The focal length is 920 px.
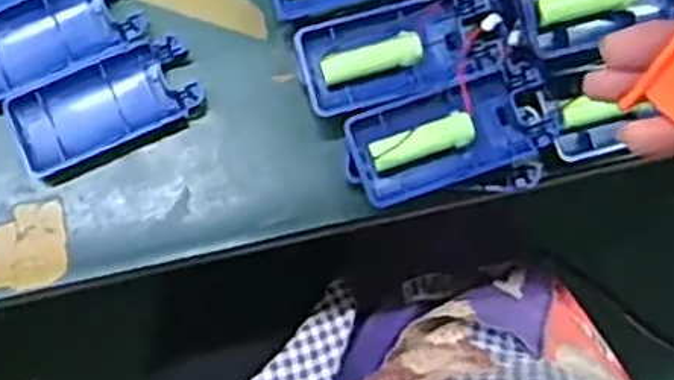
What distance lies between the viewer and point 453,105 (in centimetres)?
43.4

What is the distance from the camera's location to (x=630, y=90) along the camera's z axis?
33.7cm

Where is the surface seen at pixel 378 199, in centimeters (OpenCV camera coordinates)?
(1.9, 0.5, 43.3)

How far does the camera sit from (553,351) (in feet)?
1.827

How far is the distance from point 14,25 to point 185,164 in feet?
0.375

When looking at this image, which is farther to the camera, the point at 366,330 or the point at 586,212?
the point at 586,212

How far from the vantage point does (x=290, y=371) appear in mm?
550

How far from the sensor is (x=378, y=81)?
1.440 ft

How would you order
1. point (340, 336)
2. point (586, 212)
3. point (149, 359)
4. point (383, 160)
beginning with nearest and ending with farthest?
point (383, 160) → point (340, 336) → point (149, 359) → point (586, 212)

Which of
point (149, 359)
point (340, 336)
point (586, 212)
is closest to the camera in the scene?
point (340, 336)

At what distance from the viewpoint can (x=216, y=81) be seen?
0.460 meters

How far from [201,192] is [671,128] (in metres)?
0.220

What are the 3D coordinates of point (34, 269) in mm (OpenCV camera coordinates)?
(-147, 39, 440)

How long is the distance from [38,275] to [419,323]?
236mm

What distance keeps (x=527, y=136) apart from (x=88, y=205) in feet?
0.698

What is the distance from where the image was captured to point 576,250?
822 mm

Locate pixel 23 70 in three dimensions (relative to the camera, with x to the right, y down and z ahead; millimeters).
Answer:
(-157, -60, 452)

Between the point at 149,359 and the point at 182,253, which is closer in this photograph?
the point at 182,253

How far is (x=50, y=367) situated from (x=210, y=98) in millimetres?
768

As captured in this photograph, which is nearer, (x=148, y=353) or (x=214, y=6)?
(x=214, y=6)

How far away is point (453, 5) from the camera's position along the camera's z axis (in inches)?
17.54

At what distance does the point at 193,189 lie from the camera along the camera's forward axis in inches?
17.72

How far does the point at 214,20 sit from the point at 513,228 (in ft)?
1.447
